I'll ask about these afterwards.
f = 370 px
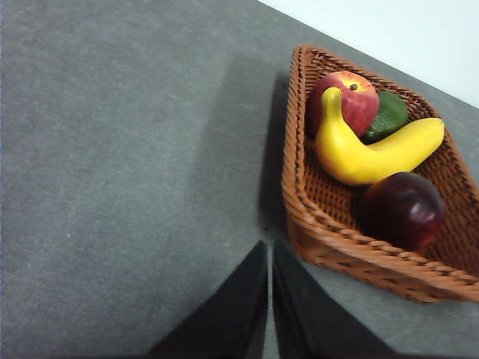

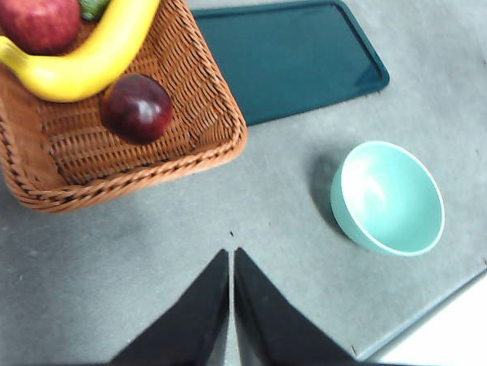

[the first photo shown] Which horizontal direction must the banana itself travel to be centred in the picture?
left
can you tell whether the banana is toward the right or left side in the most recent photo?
left
